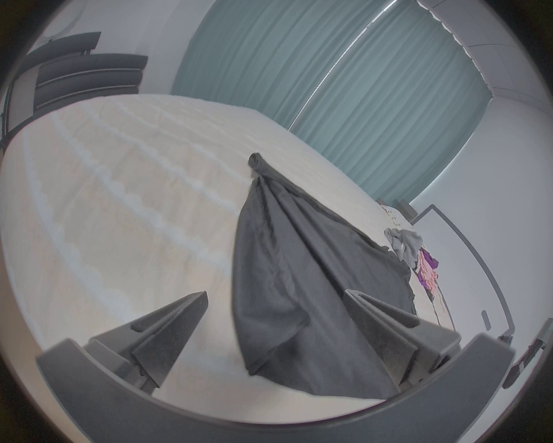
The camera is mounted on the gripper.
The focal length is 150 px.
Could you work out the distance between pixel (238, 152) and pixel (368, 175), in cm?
roughly 165.1cm
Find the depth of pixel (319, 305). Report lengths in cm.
roughly 15.1cm
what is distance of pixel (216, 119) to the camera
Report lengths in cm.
roughly 39.5cm
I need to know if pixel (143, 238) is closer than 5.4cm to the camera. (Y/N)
N
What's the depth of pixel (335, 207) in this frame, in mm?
roughly 412mm
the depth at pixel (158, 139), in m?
roughly 0.188m
